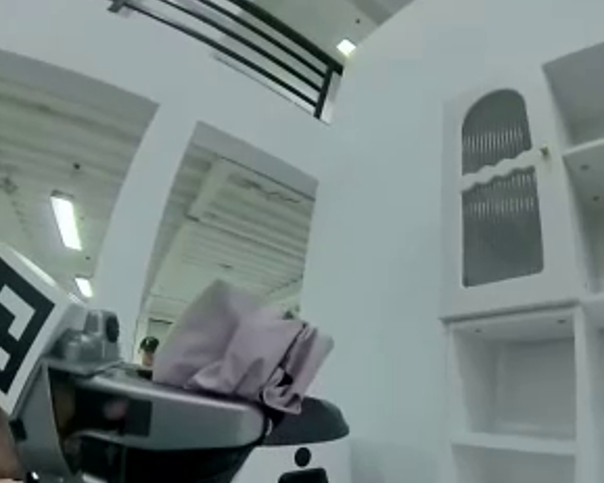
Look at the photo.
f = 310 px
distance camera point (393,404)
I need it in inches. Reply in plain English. The distance from the camera to point (393,404) is 37.2 in.
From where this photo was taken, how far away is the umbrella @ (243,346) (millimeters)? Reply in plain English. The umbrella @ (243,346) has a depth from the camera of 187 mm.
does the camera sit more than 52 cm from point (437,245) Yes.
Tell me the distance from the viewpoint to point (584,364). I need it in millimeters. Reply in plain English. Point (584,364) appears at a camera distance of 332 mm.
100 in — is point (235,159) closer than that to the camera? Yes.
